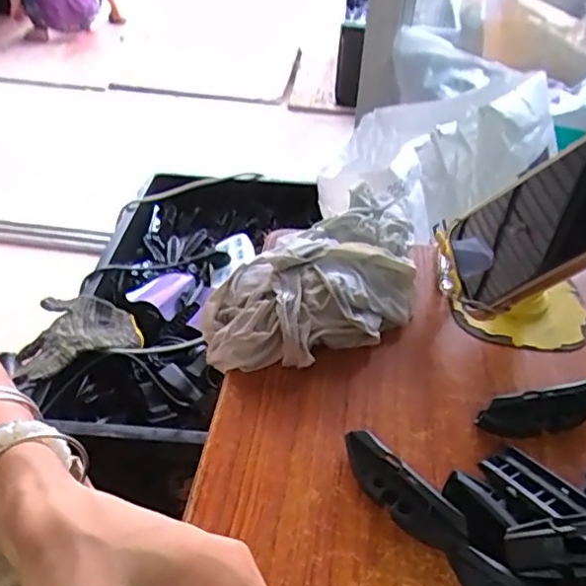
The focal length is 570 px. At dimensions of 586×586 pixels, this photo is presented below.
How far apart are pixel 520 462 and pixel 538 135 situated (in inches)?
23.12

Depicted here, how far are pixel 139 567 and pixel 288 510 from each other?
0.336 ft

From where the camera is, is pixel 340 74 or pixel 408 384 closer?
pixel 408 384

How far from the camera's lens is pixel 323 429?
305mm

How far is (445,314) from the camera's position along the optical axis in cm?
38.3

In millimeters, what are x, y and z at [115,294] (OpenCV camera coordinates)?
(-267, 2, 852)

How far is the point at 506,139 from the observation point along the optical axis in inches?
27.65

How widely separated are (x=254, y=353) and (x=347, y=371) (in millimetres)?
57

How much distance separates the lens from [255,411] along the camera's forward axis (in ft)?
1.028

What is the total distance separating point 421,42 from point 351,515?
950 millimetres

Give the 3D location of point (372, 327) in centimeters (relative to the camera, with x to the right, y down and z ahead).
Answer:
(4.8, 2.1, 34.6)

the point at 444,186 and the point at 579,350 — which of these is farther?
the point at 444,186

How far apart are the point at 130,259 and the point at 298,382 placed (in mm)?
679

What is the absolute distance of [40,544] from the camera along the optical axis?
0.613 feet

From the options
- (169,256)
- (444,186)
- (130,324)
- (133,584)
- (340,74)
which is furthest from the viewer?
(340,74)

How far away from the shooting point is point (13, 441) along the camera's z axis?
24.7 cm

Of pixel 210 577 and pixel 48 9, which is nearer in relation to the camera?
pixel 210 577

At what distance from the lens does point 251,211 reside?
1061 millimetres

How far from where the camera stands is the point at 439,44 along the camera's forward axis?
96.5 cm

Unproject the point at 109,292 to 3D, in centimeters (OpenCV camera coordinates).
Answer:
(-27.8, -0.1, 85.4)

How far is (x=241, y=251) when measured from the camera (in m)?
0.936

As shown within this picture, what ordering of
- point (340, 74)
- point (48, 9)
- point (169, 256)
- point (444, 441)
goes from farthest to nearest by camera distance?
point (48, 9)
point (340, 74)
point (169, 256)
point (444, 441)

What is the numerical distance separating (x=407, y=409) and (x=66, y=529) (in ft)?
0.630
